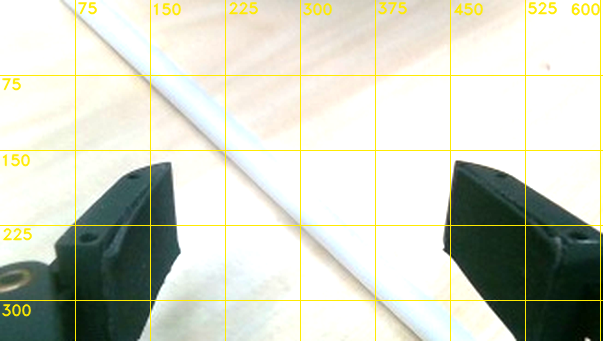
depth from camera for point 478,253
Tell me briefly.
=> Maybe 9.1 cm.
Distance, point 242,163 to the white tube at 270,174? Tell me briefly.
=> It comes to 1.2 cm.
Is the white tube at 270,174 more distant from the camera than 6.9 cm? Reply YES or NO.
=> YES.
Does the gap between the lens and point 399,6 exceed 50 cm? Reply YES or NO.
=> NO.
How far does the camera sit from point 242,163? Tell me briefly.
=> Depth: 15.6 cm.
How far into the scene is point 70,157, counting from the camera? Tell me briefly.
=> The depth is 14.2 cm.
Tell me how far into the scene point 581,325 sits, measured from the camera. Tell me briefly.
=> Its depth is about 7.4 cm.
